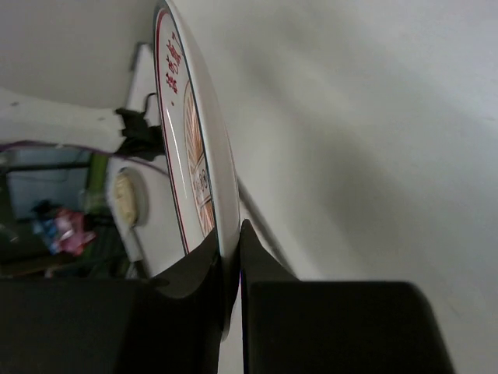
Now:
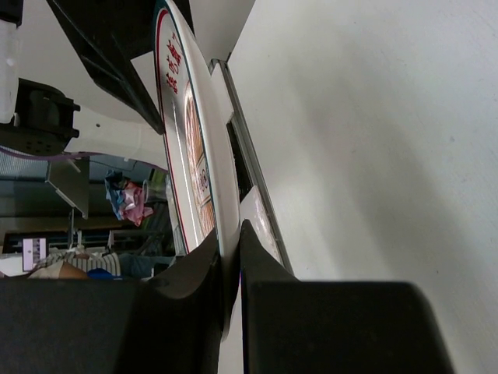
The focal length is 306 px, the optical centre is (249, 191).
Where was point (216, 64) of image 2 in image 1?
[142, 46]
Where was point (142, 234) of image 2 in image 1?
[85, 265]
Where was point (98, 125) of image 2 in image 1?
[16, 104]
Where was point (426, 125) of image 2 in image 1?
[376, 31]
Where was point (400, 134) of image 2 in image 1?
[352, 48]
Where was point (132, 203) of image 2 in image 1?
[69, 231]
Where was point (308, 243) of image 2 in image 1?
[279, 190]
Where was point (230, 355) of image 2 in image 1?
hidden
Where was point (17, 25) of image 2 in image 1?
out of view
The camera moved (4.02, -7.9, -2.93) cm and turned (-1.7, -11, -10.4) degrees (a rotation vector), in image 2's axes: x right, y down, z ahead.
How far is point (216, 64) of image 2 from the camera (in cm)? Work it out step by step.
In image 1: (142, 46)
Lens distortion: small
With the camera's turn undone = (142, 46) rotated by (1.7, 11, 10.4) degrees = (231, 29)
Disparity in y = 29 − 64 = -35 px
Pixels from centre = 29 − 191 = -162 px
Depth = (focal length × move down − pixels from centre × move ahead) / disparity = (306 × (-7.9) − (-162) × (-2.93)) / (-35) = (-2417.4 − 474.66) / (-35) = -2892.06 / (-35) = 82.6 cm
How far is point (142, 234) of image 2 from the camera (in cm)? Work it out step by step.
In image 1: (85, 265)
Lens distortion: small
With the camera's turn undone = (85, 265) rotated by (1.7, 11, 10.4) degrees = (146, 227)
Disparity in y = 227 − 234 = -7 px, too small to triangulate
Depth by eye ≈ 317.5 cm
